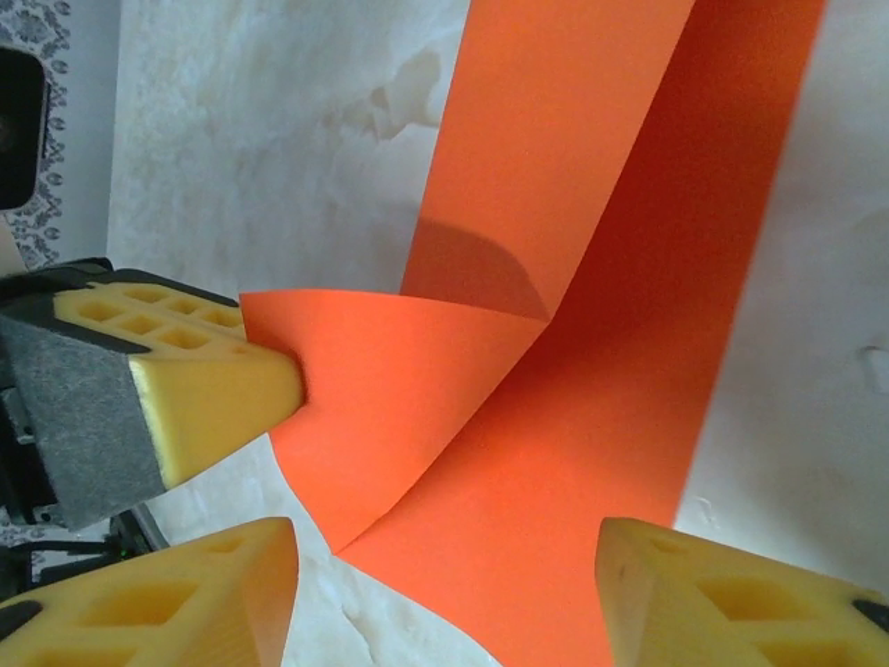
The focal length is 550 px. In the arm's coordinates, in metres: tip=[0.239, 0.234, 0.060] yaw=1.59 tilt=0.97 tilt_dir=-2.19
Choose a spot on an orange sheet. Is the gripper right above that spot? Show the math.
Orange sheet: pixel (581, 438)
Where the gripper would land: (611, 501)
Error right in the image ≈ -0.008 m
Error up in the image ≈ 0.013 m
Image right, in the arm's axes = (cos(yaw), sin(yaw)) = (cos(1.59), sin(1.59)) = (-0.019, 1.000)
Image up, in the arm's axes = (-sin(yaw), cos(yaw)) = (-1.000, -0.019)
Move = error right · image right + error up · image up = -0.008 · (-0.019, 1.000) + 0.013 · (-1.000, -0.019) = (-0.013, -0.008) m
New position = tip + move = (0.239, 0.234) + (-0.013, -0.008) = (0.226, 0.226) m
Length of the move = √((-0.013)² + (-0.008)²) = 0.015 m
Lined up (within 0.02 m)? 0.015 < 0.02, so yes
